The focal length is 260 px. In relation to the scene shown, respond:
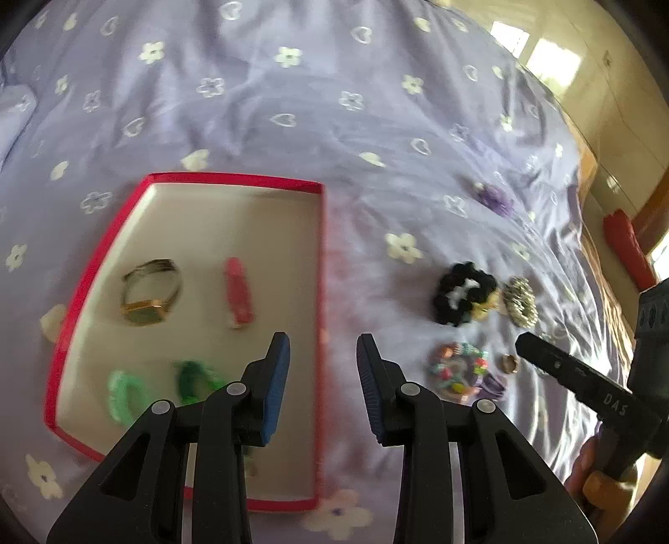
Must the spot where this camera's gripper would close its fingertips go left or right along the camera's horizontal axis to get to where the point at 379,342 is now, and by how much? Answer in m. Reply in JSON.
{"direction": "right", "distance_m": 0.048}

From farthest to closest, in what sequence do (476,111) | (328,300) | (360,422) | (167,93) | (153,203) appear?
1. (476,111)
2. (167,93)
3. (153,203)
4. (328,300)
5. (360,422)

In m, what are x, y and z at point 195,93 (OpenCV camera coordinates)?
(-0.203, -0.291, 0.302)

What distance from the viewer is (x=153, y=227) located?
22.7cm

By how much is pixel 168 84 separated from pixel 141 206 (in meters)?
0.237

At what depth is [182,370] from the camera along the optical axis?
0.498ft

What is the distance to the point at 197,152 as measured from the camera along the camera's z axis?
0.966ft

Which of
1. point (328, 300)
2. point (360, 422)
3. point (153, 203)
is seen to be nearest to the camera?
point (360, 422)

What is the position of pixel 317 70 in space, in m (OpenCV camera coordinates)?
(-0.008, -0.359, 0.347)

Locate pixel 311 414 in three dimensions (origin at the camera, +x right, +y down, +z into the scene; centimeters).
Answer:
(-0.7, 9.4, 15.7)

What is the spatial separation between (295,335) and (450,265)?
195 mm

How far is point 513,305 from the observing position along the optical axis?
0.260 metres

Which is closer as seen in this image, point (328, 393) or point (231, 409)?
point (231, 409)

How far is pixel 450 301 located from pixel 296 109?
0.357 metres

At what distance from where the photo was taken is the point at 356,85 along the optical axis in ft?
1.232

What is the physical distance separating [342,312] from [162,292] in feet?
0.515

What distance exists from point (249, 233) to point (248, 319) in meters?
0.093

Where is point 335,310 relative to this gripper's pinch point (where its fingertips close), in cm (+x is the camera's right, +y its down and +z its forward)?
(1.1, -0.6, 8.5)

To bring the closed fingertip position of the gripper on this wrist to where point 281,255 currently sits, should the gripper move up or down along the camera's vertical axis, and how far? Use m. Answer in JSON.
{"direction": "up", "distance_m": 0.053}

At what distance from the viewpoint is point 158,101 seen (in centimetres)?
27.5

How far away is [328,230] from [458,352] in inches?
7.01

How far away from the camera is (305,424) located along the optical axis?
15.3 cm

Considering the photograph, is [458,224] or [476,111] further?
[476,111]

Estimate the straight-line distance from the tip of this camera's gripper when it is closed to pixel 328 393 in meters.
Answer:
0.065

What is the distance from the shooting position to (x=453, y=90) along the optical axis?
0.373 metres

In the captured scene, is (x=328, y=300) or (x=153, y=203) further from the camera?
(x=153, y=203)

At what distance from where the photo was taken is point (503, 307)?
263mm
